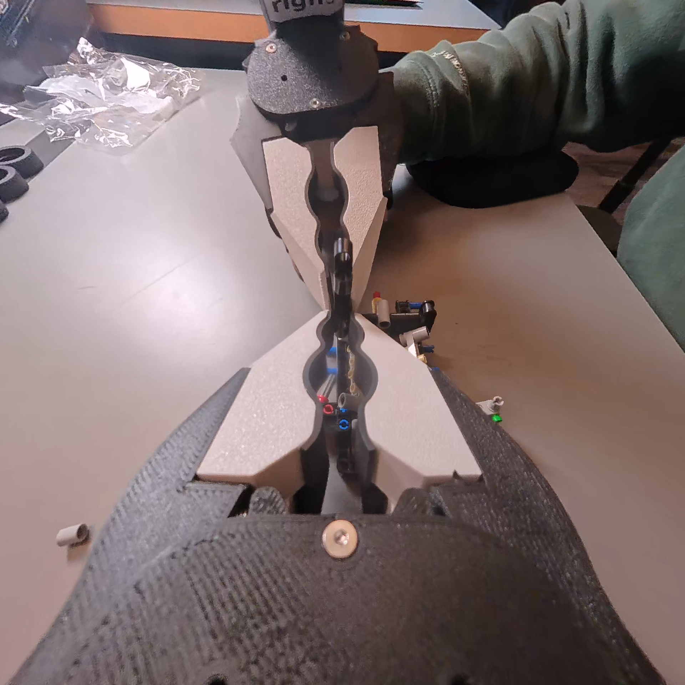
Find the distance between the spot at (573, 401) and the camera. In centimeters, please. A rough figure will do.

Approximately 18 centimeters.

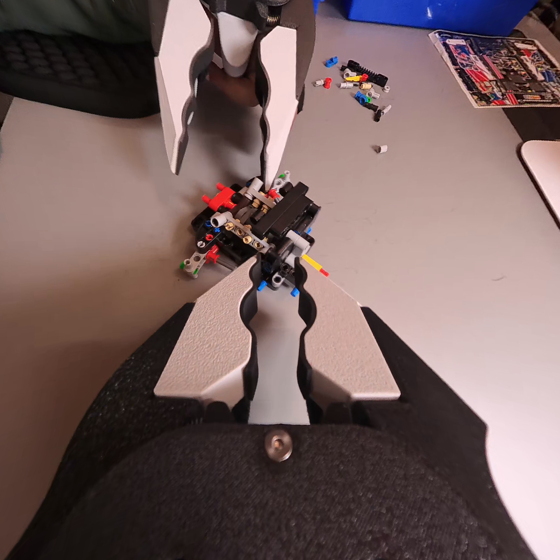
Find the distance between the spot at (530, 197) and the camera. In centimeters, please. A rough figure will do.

Approximately 25 centimeters.

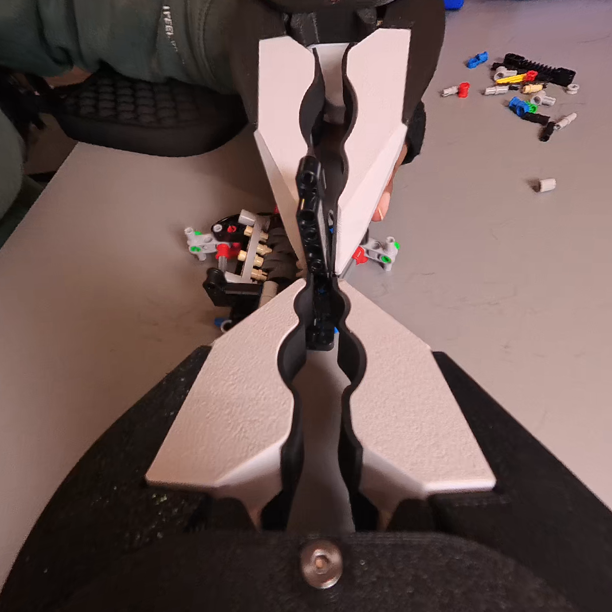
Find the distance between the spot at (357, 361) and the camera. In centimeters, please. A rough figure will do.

Approximately 10 centimeters.

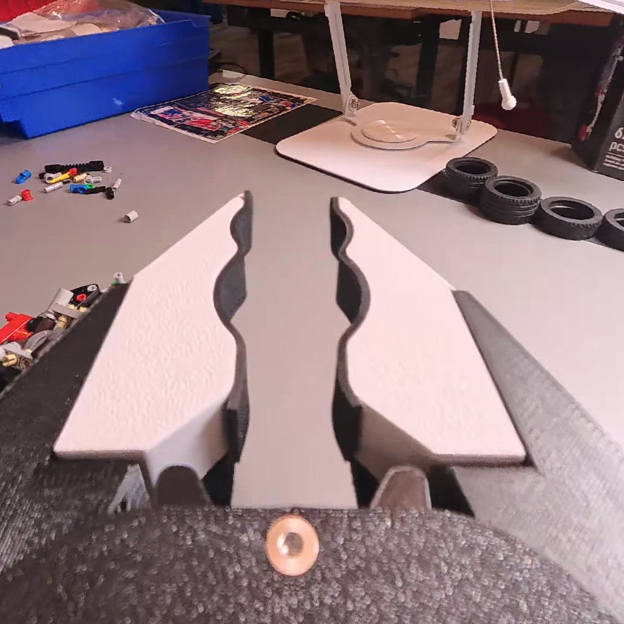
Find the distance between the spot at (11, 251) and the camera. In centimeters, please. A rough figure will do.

Approximately 31 centimeters.

